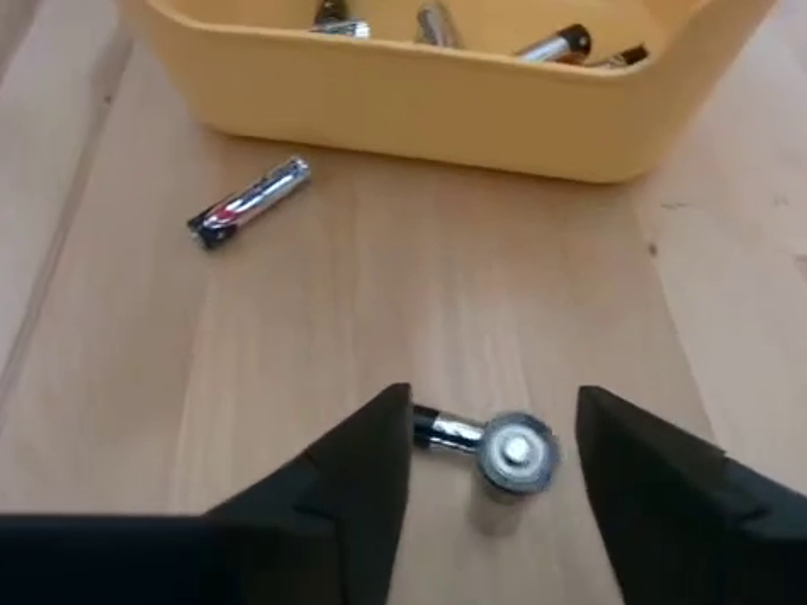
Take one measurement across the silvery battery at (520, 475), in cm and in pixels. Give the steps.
True span ≈ 1.3 cm
Edge pixels: (476, 469), (551, 480)
Span in the image = √((551 − 476)² + (480 − 469)²) = 76 px
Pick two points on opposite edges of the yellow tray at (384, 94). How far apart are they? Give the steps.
True span ≈ 16.2 cm
Edge pixels: (182, 91), (707, 91)
Span in the image = 707 − 182 = 525 px
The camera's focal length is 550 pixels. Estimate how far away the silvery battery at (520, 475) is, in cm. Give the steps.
Depth = focal length × true span / span in the image = 550 × 1.3 / 76 = 9.4 cm
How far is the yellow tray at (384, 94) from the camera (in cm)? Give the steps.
Depth = focal length × true span / span in the image = 550 × 16.2 / 525 = 17.0 cm
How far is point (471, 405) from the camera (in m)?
0.146
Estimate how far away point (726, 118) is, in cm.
20.8
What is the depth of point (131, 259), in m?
0.172
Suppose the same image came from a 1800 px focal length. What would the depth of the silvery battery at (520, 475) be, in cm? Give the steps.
Depth = focal length × true span / span in the image = 1800 × 1.3 / 76 = 30.8 cm
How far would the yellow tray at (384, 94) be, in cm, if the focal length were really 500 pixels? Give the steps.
Depth = focal length × true span / span in the image = 500 × 16.2 / 525 = 15.4 cm
